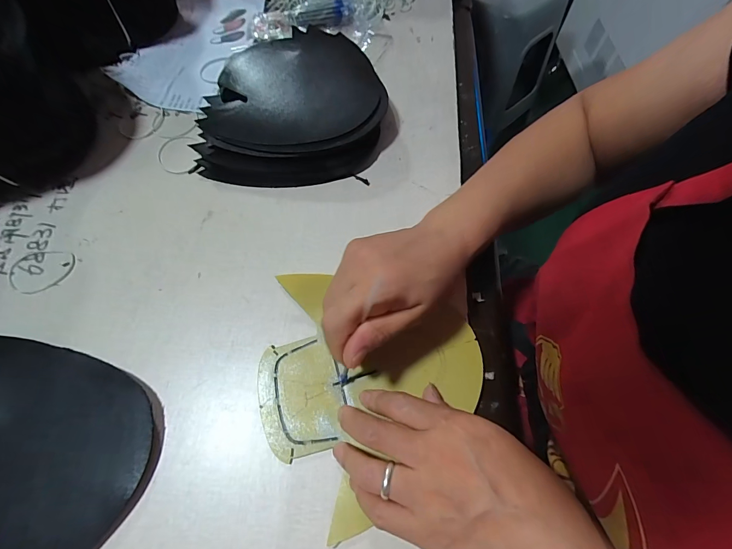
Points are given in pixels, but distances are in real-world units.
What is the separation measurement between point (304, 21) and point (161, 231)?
320 mm

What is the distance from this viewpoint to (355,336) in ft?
0.741

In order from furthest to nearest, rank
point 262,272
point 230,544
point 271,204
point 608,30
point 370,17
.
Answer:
point 608,30 > point 370,17 > point 271,204 > point 262,272 > point 230,544

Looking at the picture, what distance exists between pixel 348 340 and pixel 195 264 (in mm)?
194

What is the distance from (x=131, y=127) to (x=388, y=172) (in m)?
0.302

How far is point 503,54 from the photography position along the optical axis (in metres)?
1.022

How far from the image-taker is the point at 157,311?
31.6 centimetres

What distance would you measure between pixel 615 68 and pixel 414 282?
50.84 inches

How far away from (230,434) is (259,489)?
4.6 centimetres

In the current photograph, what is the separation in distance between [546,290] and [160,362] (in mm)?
304

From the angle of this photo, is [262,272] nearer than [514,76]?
Yes

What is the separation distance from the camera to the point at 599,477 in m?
0.176

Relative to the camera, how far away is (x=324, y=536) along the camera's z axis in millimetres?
245

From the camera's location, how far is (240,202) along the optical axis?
0.368 metres

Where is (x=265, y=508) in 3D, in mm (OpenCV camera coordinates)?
(-72, 166, 253)

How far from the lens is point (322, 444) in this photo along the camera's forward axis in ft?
0.880

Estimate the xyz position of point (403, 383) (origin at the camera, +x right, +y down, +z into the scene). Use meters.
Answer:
(0.030, 0.087, 0.286)

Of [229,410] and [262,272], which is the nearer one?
[229,410]

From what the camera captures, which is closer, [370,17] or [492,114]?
[370,17]

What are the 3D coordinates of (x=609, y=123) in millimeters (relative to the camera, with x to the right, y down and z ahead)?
(190, -118, 276)

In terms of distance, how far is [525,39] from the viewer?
1.007 m

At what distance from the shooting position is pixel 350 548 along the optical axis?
0.241 metres

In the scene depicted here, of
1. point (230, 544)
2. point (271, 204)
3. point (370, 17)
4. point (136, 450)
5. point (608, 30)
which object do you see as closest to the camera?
point (230, 544)
